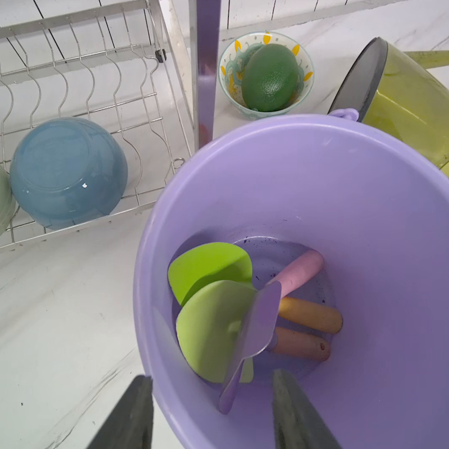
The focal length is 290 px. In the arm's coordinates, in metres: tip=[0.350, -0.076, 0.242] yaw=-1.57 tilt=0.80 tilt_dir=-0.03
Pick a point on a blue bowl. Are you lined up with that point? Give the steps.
Blue bowl: at (67, 174)
Where the gripper would land if lowered vertically: (196, 346)
Error right in the image: about -0.119 m
Error up in the image: about 0.142 m
Image right, in the arm's axes = (cos(yaw), sin(yaw)) = (cos(-1.57), sin(-1.57)) = (0.001, -1.000)
Image up, in the arm's axes = (-sin(yaw), cos(yaw)) = (1.000, 0.001)
Move = error right * image right + error up * image up = -0.119 * (0.001, -1.000) + 0.142 * (1.000, 0.001) = (0.142, 0.119) m
New position = tip + move = (0.350, -0.076) + (0.142, 0.119) = (0.492, 0.043) m
Length of the move = sqrt(0.142^2 + 0.119^2) = 0.185 m
Lined up (within 0.02 m)? 0.185 >= 0.02, so no
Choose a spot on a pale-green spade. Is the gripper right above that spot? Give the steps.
Pale-green spade: at (210, 328)
Where the gripper would land if lowered vertically: (196, 346)
Error right in the image: about 0.010 m
Error up in the image: about 0.017 m
Image right, in the arm's axes = (cos(yaw), sin(yaw)) = (cos(-1.57), sin(-1.57)) = (0.001, -1.000)
Image up, in the arm's axes = (-sin(yaw), cos(yaw)) = (1.000, 0.001)
Move = error right * image right + error up * image up = 0.010 * (0.001, -1.000) + 0.017 * (1.000, 0.001) = (0.017, -0.010) m
New position = tip + move = (0.350, -0.076) + (0.017, -0.010) = (0.367, -0.086) m
Length of the move = sqrt(0.017^2 + (-0.010)^2) = 0.01972 m
Lined up (within 0.02 m)? 0.01972 < 0.02, so yes
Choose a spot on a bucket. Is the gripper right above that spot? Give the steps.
Bucket: at (353, 125)
Where the gripper would land if lowered vertically: (196, 346)
Error right in the image: about 0.098 m
Error up in the image: about 0.130 m
Image right, in the arm's axes = (cos(yaw), sin(yaw)) = (cos(-1.57), sin(-1.57)) = (0.001, -1.000)
Image up, in the arm's axes = (-sin(yaw), cos(yaw)) = (1.000, 0.001)
Move = error right * image right + error up * image up = 0.098 * (0.001, -1.000) + 0.130 * (1.000, 0.001) = (0.130, -0.098) m
New position = tip + move = (0.350, -0.076) + (0.130, -0.098) = (0.480, -0.174) m
Length of the move = sqrt(0.130^2 + (-0.098)^2) = 0.163 m
Lined up (within 0.02 m)? 0.163 >= 0.02, so no
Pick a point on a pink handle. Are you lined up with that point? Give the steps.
Pink handle: at (300, 269)
Where the gripper would land if lowered vertically: (196, 346)
Error right in the image: about 0.104 m
Error up in the image: about 0.069 m
Image right, in the arm's axes = (cos(yaw), sin(yaw)) = (cos(-1.57), sin(-1.57)) = (0.001, -1.000)
Image up, in the arm's axes = (-sin(yaw), cos(yaw)) = (1.000, 0.001)
Move = error right * image right + error up * image up = 0.104 * (0.001, -1.000) + 0.069 * (1.000, 0.001) = (0.069, -0.104) m
New position = tip + move = (0.350, -0.076) + (0.069, -0.104) = (0.419, -0.180) m
Length of the move = sqrt(0.069^2 + (-0.104)^2) = 0.125 m
Lined up (within 0.02 m)? 0.125 >= 0.02, so no
